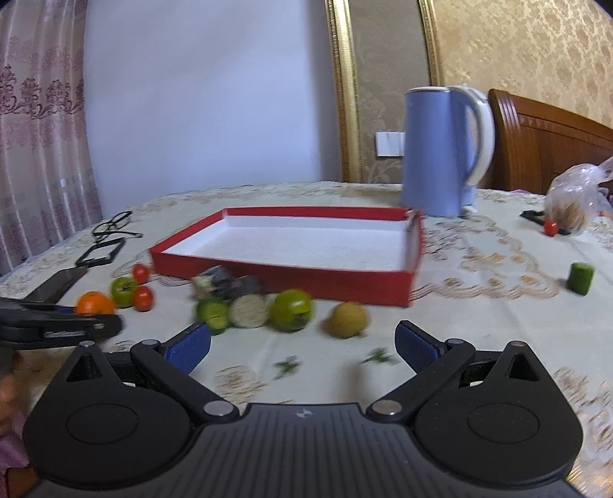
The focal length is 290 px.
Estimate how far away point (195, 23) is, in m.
0.874
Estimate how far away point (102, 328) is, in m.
0.170
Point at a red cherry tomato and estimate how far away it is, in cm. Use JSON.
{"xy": [143, 296], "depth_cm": 26.1}
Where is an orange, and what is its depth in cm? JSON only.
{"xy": [92, 303], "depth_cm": 21.7}
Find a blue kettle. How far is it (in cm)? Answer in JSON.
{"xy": [441, 168], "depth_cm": 43.7}
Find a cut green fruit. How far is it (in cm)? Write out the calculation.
Position in the image: (211, 312)
Edge pixels: (196, 317), (228, 315)
Span in pixels = √((228 - 196)² + (317 - 315)²) = 32 px
Real span ≈ 2.7 cm
Depth = focal length · real span / span in pixels = 290 · 2.7 / 32 = 24.5 cm
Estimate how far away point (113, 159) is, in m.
1.139
